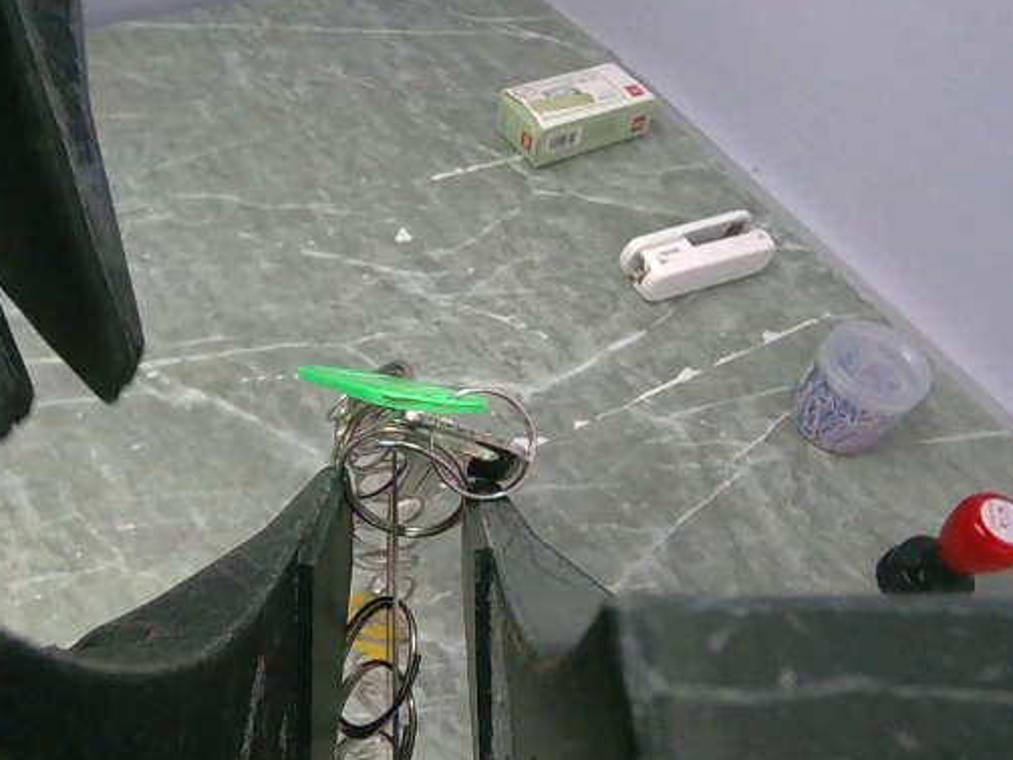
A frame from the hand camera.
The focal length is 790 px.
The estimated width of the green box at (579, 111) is 6.4 cm.
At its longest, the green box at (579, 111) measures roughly 12.0 cm.
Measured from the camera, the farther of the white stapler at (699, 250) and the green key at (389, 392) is the white stapler.
